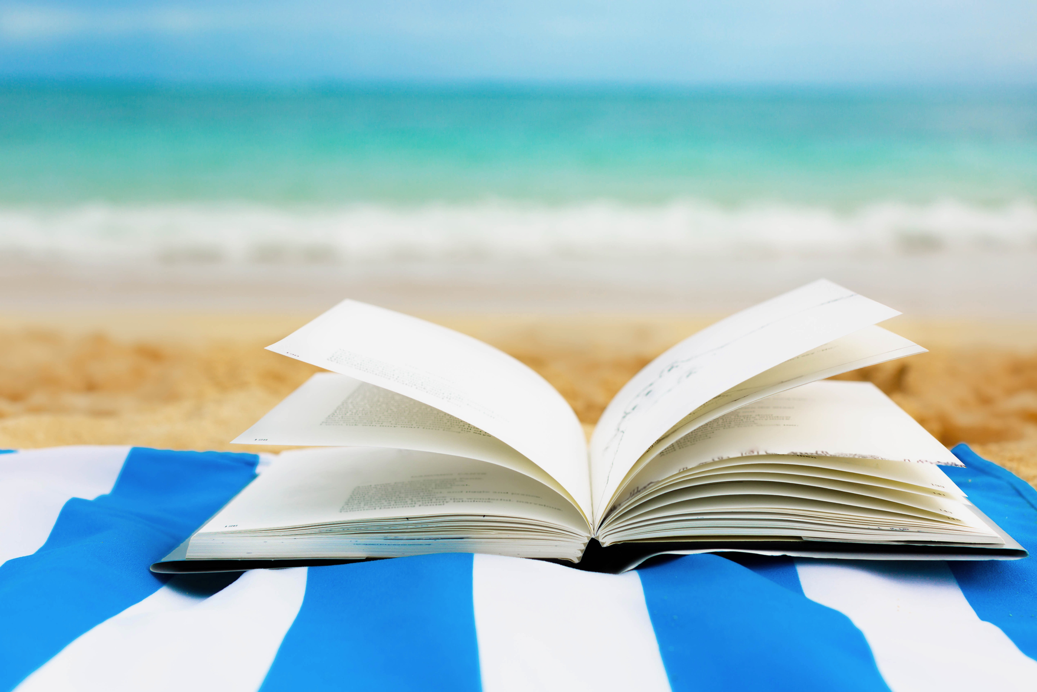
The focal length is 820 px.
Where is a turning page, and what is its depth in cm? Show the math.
Location: (380, 426)
Endpoints: (274, 407), (566, 491)
Size in pixels = √((566 - 274)² + (491 - 407)²) = 304 px
Physical size ≈ 11.3 cm
Distance = focal length × physical size / size in pixels = 820 × 11.3 / 304 = 30.5 cm
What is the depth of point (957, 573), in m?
0.29
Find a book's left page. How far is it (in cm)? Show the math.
Location: (388, 509)
Endpoints: (170, 556), (575, 509)
Size in pixels = √((575 - 170)² + (556 - 509)²) = 408 px
Physical size ≈ 14.5 cm
Distance = focal length × physical size / size in pixels = 820 × 14.5 / 408 = 29.1 cm
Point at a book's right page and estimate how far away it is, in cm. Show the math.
Location: (717, 370)
Endpoints: (590, 451), (847, 289)
Size in pixels = √((847 - 590)² + (451 - 289)²) = 304 px
Physical size ≈ 11.7 cm
Distance = focal length × physical size / size in pixels = 820 × 11.7 / 304 = 31.6 cm
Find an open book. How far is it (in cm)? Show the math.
Location: (638, 461)
Endpoints: (240, 442), (943, 448)
Size in pixels = √((943 - 240)² + (448 - 442)²) = 703 px
Physical size ≈ 25.1 cm
Distance = focal length × physical size / size in pixels = 820 × 25.1 / 703 = 29.3 cm
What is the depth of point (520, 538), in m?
0.29
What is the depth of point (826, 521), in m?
0.29
